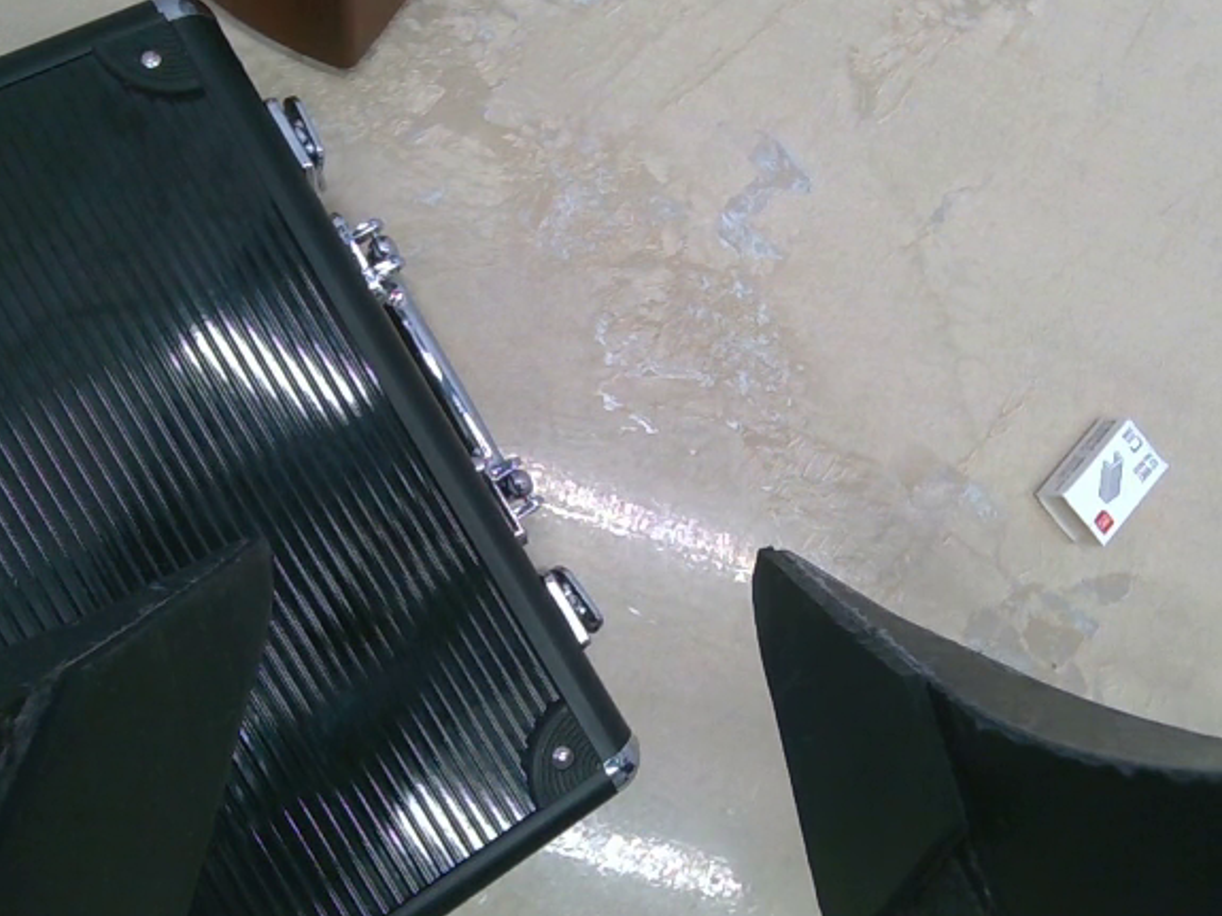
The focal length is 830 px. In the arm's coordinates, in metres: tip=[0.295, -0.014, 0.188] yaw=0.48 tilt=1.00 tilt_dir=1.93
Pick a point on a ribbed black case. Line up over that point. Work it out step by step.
Ribbed black case: pixel (134, 362)
Going straight down, the gripper lands at: (459, 560)
Error right in the picture ≈ -0.097 m
Error up in the picture ≈ 0.058 m
Picture right, in the arm's axes = (cos(yaw), sin(yaw)) = (cos(0.48), sin(0.48)) = (0.887, 0.462)
Picture up, in the arm's axes = (-sin(yaw), cos(yaw)) = (-0.462, 0.887)
Move = error right * picture right + error up * picture up = -0.097 * (0.887, 0.462) + 0.058 * (-0.462, 0.887) = (-0.113, 0.007) m
Target = tip + move = (0.295, -0.014) + (-0.113, 0.007) = (0.182, -0.007) m
Distance to move = sqrt((-0.113)^2 + 0.007^2) = 0.113 m
Lined up before moving (within 0.02 m)? 0.113 >= 0.02, so no
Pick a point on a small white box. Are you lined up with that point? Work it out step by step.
Small white box: pixel (1104, 479)
Going straight down, the gripper lands at: (459, 560)
Error right in the picture ≈ 0.289 m
Error up in the picture ≈ 0.034 m
Picture right, in the arm's axes = (cos(yaw), sin(yaw)) = (cos(0.48), sin(0.48)) = (0.887, 0.462)
Picture up, in the arm's axes = (-sin(yaw), cos(yaw)) = (-0.462, 0.887)
Move = error right * picture right + error up * picture up = 0.289 * (0.887, 0.462) + 0.034 * (-0.462, 0.887) = (0.241, 0.164) m
Target = tip + move = (0.295, -0.014) + (0.241, 0.164) = (0.536, 0.150) m
Distance to move = sqrt(0.241^2 + 0.164^2) = 0.292 m
Lined up (within 0.02 m)? 0.292 >= 0.02, so no
